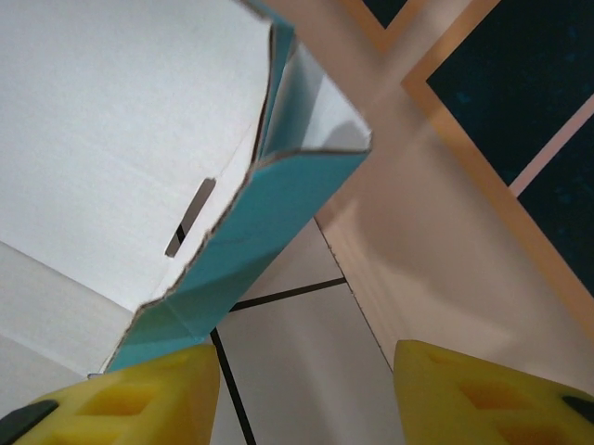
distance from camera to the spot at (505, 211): 6.5 inches
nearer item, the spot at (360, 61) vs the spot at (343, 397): The spot at (343, 397)
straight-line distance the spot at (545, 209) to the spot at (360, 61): 5.2 inches
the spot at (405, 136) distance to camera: 7.9 inches
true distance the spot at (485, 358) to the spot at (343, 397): 2.9 inches
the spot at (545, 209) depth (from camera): 6.0 inches
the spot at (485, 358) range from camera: 6.9 inches
